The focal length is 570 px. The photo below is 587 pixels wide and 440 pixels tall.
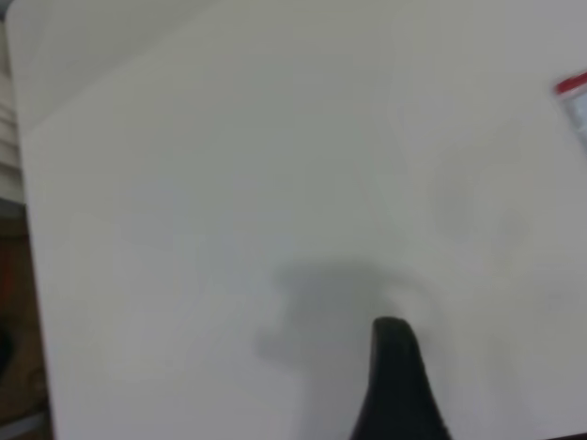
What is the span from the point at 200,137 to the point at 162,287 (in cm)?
16.4

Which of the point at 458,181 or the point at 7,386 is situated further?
the point at 7,386

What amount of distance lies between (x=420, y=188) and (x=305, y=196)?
4.57 inches

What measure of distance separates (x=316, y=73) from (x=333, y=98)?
32 mm

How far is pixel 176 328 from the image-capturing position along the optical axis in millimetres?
596

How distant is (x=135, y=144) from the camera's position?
627 millimetres

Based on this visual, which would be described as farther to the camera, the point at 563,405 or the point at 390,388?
the point at 563,405

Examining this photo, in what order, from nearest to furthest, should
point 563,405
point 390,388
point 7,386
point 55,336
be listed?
point 390,388 < point 563,405 < point 55,336 < point 7,386

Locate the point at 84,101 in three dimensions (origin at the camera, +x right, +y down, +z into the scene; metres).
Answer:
(-0.231, -0.131, 0.643)

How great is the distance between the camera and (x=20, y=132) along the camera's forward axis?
0.649 m

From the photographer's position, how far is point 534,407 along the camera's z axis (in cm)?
54.0

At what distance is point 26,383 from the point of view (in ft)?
6.347

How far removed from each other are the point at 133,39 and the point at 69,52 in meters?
0.075

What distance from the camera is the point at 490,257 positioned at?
0.561 meters

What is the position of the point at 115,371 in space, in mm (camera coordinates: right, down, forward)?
(-183, 158, 599)

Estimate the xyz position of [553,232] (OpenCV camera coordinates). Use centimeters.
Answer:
(25.0, 1.2, 55.6)

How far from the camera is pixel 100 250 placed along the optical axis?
61.8 cm

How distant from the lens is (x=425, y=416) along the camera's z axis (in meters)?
0.087

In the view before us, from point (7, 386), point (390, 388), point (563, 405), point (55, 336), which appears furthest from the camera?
point (7, 386)

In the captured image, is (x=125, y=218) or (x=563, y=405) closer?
(x=563, y=405)

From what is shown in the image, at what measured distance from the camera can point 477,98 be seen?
1.902 feet

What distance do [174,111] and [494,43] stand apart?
33.9cm

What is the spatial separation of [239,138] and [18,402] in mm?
1719
